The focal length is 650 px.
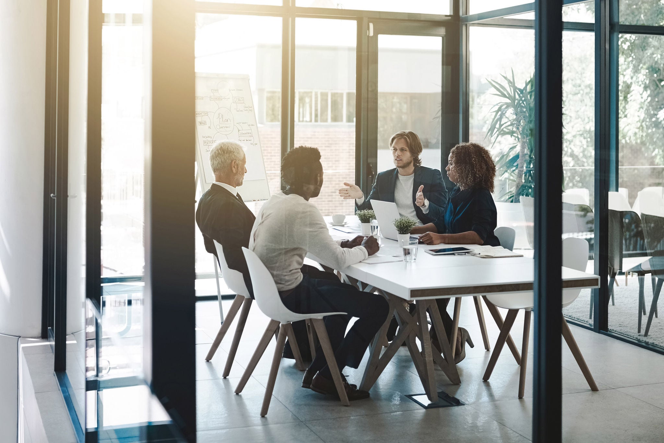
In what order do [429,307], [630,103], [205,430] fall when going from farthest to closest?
[429,307]
[630,103]
[205,430]

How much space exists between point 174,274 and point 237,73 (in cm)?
79

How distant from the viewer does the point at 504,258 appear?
93.5 inches

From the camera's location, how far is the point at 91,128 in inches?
130

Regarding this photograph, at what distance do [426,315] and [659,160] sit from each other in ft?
4.47

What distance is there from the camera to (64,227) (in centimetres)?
440

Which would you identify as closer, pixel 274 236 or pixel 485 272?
pixel 274 236

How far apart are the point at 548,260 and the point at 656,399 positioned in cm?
111

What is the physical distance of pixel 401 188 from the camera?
2.74 m

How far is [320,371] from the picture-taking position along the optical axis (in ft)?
10.8

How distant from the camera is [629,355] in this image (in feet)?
9.36

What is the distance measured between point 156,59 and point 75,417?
8.28ft

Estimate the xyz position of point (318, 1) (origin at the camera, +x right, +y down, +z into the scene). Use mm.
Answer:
(-49, -818, 2400)

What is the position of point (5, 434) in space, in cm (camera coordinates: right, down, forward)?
(-249, 162, 491)

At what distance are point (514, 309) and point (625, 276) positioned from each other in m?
1.08

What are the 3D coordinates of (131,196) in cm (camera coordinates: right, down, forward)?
(-66, -8, 211)

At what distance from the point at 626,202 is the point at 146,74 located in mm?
2432

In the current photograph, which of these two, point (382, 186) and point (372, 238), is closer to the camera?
point (382, 186)

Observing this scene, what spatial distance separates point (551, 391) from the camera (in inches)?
79.0

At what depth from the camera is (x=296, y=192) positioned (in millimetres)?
2227

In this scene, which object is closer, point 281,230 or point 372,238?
point 281,230

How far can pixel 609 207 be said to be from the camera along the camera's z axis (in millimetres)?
3100

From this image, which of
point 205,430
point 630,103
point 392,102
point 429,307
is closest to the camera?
point 205,430
